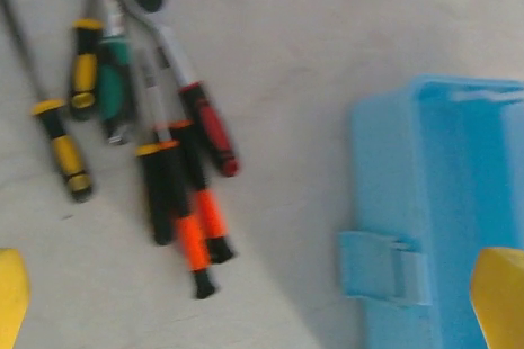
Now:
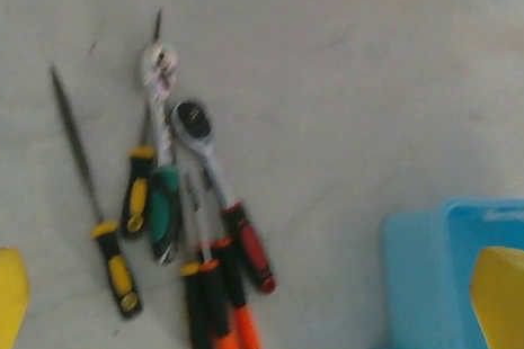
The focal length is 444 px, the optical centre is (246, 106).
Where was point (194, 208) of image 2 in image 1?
[148, 86]
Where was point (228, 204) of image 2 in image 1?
[186, 83]
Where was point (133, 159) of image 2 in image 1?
[77, 30]
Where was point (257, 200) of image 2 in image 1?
[217, 81]
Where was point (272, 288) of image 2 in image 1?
[234, 171]
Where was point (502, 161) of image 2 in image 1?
[467, 53]
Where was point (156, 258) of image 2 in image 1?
[107, 138]
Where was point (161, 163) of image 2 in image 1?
[111, 33]
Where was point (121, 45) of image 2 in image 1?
out of view
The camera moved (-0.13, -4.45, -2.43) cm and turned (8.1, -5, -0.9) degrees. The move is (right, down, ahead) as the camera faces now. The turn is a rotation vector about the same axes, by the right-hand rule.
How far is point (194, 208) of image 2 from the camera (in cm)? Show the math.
Match in image 1: (148, 86)
Lens distortion: small
Corrected for the turn = (148, 86) rotated by (-8.1, 5, 0.9) degrees = (188, 148)
Parallax in y = 148 - 208 = -60 px
Pixels from centre = 148 - 106 = 42 px
Depth = (focal length * move down - pixels from centre * move ahead) / parallax = (444 * (-4.45) - 42 * (-2.43)) / (-60) = (-1975.8 - (-102.06)) / (-60) = -1873.74 / (-60) = 31.2 cm
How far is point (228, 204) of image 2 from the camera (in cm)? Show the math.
Match in image 1: (186, 83)
Lens distortion: small
Corrected for the turn = (186, 83) rotated by (-8.1, 5, 0.9) degrees = (225, 145)
Parallax in y = 145 - 204 = -59 px
Pixels from centre = 145 - 106 = 39 px
Depth = (focal length * move down - pixels from centre * move ahead) / parallax = (444 * (-4.45) - 39 * (-2.43)) / (-59) = (-1975.8 - (-94.77)) / (-59) = -1881.03 / (-59) = 31.9 cm
